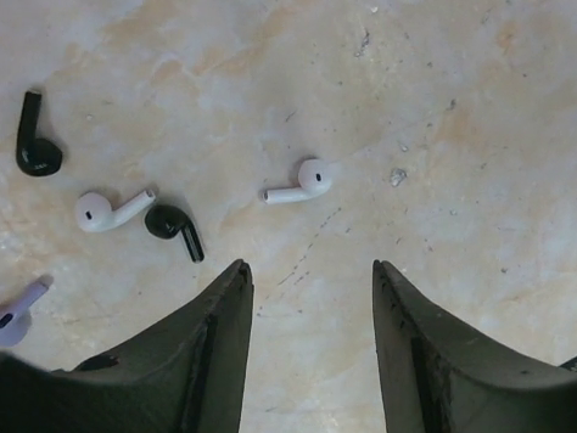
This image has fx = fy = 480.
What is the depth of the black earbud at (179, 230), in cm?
21.2
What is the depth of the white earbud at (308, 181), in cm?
22.0
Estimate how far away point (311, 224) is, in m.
0.231
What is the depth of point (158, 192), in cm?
20.9
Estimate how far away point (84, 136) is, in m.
0.194
